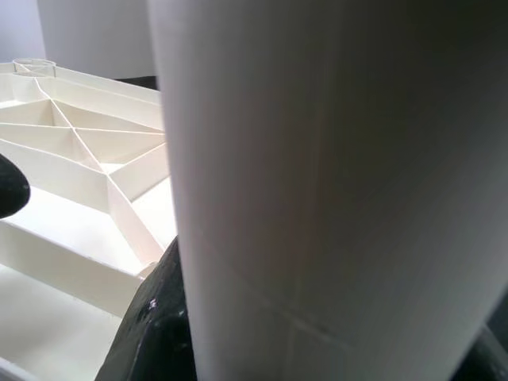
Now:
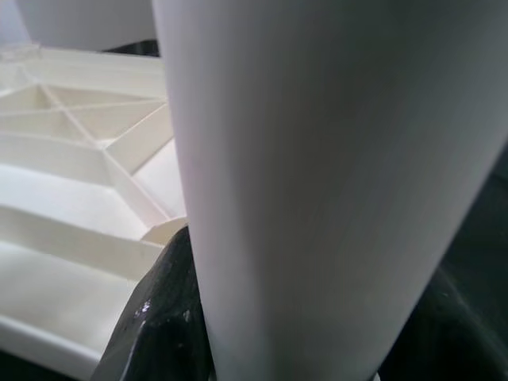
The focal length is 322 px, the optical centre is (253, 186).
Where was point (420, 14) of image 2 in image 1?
out of view
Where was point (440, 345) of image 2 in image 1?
out of view
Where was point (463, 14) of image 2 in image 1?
out of view
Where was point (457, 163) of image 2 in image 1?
out of view
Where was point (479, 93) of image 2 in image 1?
out of view
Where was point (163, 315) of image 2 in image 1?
on the gripper
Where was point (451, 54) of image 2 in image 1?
out of view
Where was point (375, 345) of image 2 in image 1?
out of view
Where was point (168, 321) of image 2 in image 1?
on the gripper
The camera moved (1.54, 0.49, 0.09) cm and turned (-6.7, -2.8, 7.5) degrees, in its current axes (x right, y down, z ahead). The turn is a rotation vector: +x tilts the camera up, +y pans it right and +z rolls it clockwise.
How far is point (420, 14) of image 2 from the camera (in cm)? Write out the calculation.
Same point in image 1: out of view, so can't triangulate
Depth ~ 3.8 cm
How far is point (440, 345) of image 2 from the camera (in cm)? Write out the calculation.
Same point in image 1: out of view, so can't triangulate
Depth ~ 5.6 cm
